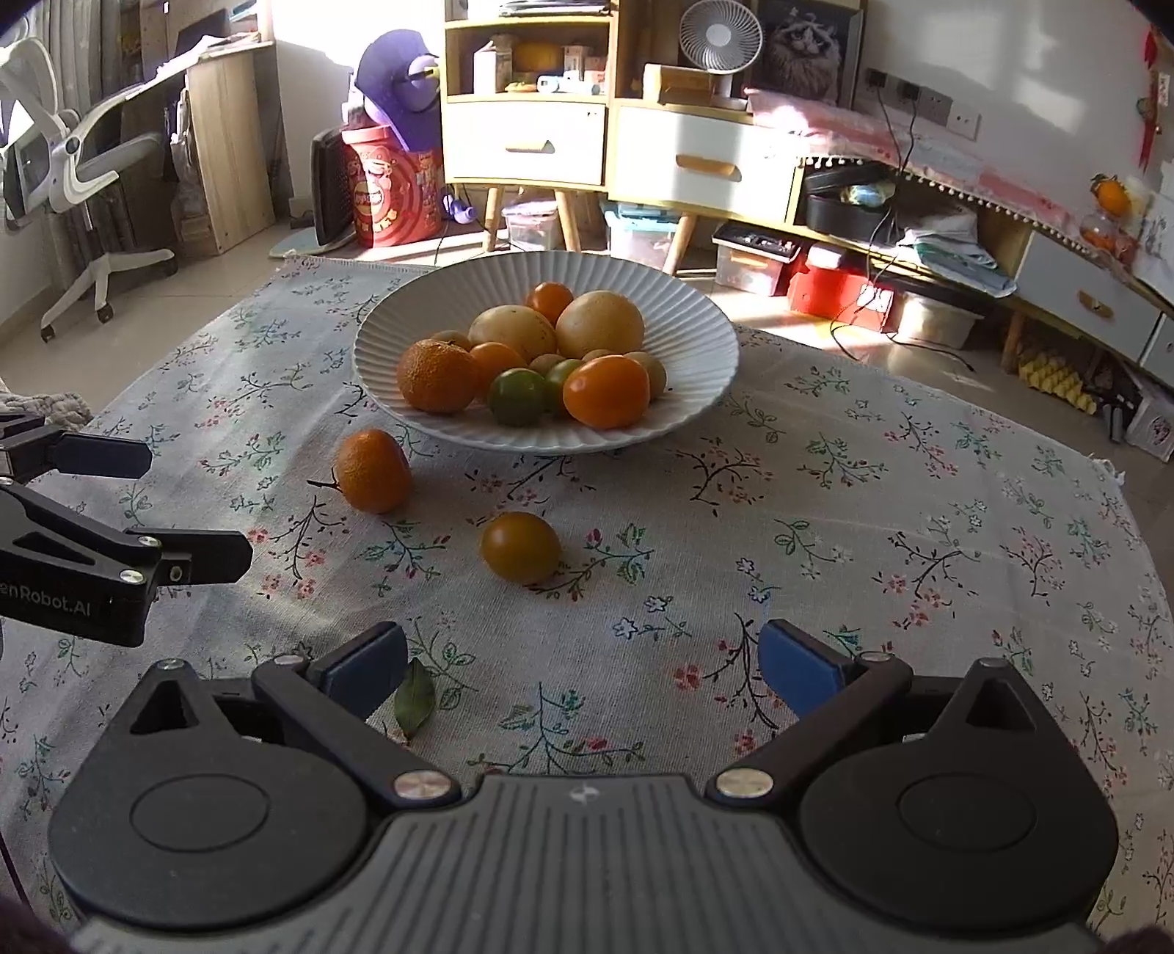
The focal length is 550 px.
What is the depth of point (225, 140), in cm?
117.9
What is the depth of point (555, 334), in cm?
29.4
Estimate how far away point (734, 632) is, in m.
0.200
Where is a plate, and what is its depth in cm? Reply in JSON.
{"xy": [690, 336], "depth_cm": 30.1}
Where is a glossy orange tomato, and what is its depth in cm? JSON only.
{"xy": [609, 392], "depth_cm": 22.5}
